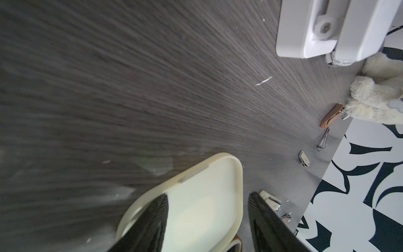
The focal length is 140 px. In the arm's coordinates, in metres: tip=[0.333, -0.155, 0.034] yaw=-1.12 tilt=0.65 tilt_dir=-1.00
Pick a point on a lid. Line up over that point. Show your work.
Lid: pixel (202, 196)
Where the gripper would land: (192, 186)
Offset right in the picture ≈ 0.009 m
Offset up in the picture ≈ -0.016 m
Picture right, in the arm's axes = (cos(yaw), sin(yaw)) = (cos(-1.12), sin(-1.12)) = (0.436, -0.900)
Picture up, in the arm's axes = (-sin(yaw), cos(yaw)) = (0.900, 0.436)
Move = offset right * picture right + offset up * picture up = 0.009 * (0.436, -0.900) + (-0.016) * (0.900, 0.436) = (-0.010, -0.015) m
New position = tip + move = (0.333, -0.155) + (-0.010, -0.015) = (0.323, -0.170) m
Distance to move = sqrt((-0.010)^2 + (-0.015)^2) = 0.018 m
Lined up already (within 0.02 m)? 0.018 < 0.02, so yes
